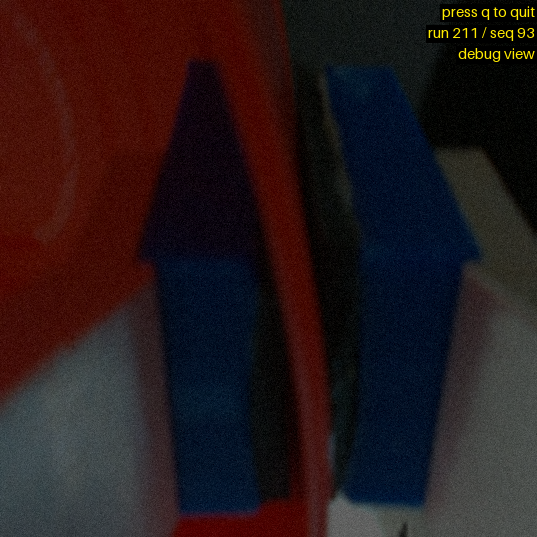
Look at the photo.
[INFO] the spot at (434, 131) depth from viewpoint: 39.1 cm
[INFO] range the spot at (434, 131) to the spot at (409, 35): 5.6 cm
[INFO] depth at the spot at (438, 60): 38.1 cm
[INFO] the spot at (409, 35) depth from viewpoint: 37.6 cm
